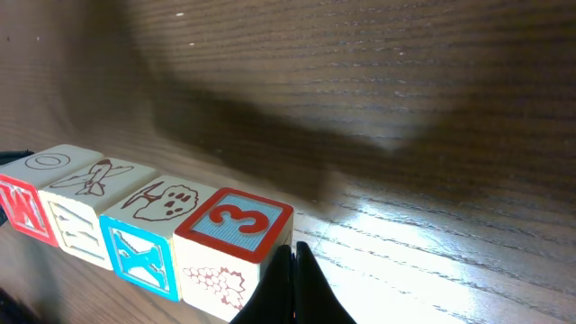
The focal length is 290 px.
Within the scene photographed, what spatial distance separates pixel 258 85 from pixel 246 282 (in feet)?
0.287

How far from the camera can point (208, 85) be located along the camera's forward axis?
15.3 centimetres

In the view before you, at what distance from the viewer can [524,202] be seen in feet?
0.304

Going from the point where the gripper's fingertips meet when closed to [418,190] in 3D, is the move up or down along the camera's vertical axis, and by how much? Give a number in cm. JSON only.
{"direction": "up", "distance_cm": 2.4}

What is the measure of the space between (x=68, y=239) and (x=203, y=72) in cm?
9.7

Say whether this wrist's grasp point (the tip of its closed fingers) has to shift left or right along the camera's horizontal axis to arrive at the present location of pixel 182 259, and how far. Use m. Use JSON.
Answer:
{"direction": "left", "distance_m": 0.033}

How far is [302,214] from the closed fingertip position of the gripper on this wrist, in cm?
4.4

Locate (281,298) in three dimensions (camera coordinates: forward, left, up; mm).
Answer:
(62, 1, -29)

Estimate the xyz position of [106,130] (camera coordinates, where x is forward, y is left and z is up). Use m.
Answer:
(0.210, 0.130, 0.022)

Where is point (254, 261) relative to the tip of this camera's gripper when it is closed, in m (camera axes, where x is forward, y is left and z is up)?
(-0.013, 0.009, 0.007)

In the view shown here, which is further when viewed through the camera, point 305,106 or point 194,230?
point 305,106

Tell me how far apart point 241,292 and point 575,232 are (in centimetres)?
10.2

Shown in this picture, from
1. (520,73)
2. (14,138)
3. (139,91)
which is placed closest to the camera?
(520,73)

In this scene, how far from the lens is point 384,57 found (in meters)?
0.107

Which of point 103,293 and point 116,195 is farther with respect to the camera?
point 103,293

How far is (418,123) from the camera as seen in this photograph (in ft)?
0.343

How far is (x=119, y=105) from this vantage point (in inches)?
7.74

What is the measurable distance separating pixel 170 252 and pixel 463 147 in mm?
103

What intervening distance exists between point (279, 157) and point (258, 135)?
1.5 centimetres

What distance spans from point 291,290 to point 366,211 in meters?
0.061

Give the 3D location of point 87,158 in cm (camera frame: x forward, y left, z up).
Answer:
(13.5, 9.2, 0.1)

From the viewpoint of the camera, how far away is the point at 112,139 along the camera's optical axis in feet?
0.683

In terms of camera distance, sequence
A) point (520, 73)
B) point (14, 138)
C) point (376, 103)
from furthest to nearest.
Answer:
1. point (14, 138)
2. point (376, 103)
3. point (520, 73)

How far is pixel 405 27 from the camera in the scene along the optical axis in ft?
0.333

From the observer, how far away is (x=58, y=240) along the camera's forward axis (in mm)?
120

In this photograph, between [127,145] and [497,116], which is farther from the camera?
[127,145]

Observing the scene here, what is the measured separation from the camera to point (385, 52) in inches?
4.19
